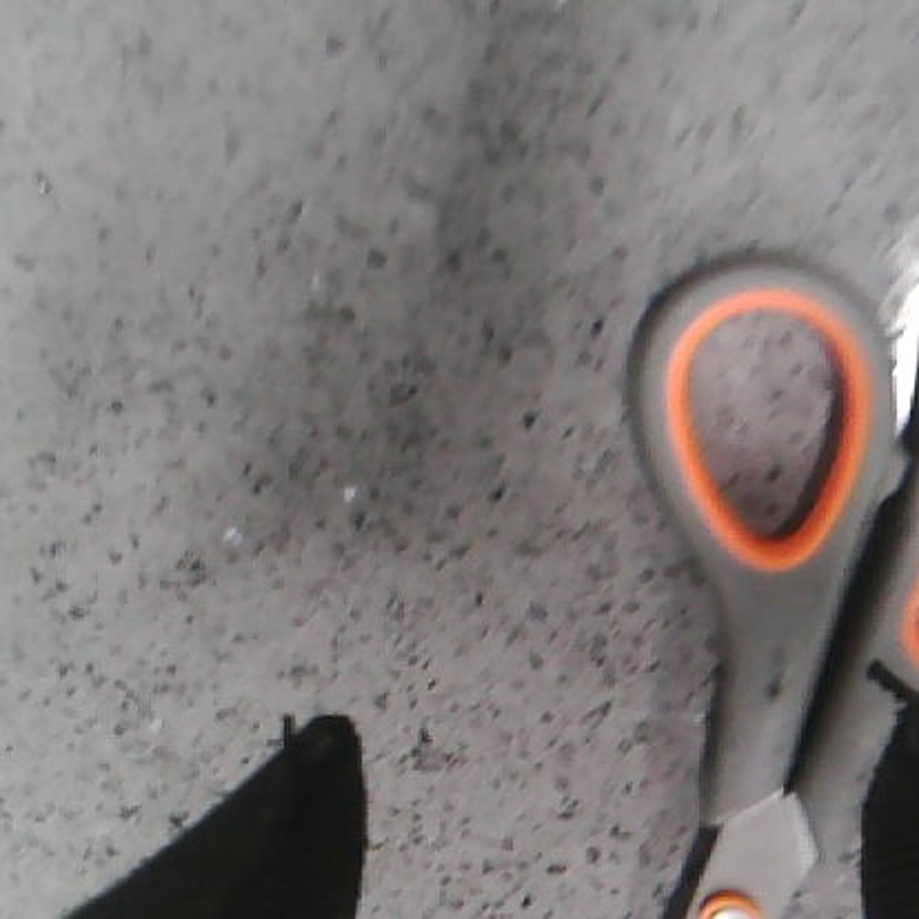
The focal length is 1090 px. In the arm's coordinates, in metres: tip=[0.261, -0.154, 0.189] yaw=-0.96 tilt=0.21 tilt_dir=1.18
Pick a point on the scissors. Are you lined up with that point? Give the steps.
Scissors: pixel (822, 598)
Spot straight below the gripper: (659, 613)
Error right in the image ≈ 0.026 m
Error up in the image ≈ 0.007 m
Image right, in the arm's axes = (cos(yaw), sin(yaw)) = (cos(-0.96), sin(-0.96)) = (0.574, -0.819)
Image up, in the arm's axes = (-sin(yaw), cos(yaw)) = (0.819, 0.574)
Move = error right × image right + error up × image up = 0.026 × (0.574, -0.819) + 0.007 × (0.819, 0.574) = (0.021, -0.017) m
Goal = tip + move = (0.261, -0.154) + (0.021, -0.017) = (0.282, -0.171) m
Length of the move = √(0.021² + (-0.017)²) = 0.027 m
Lined up (within 0.02 m)? 0.027 ≥ 0.02, so no
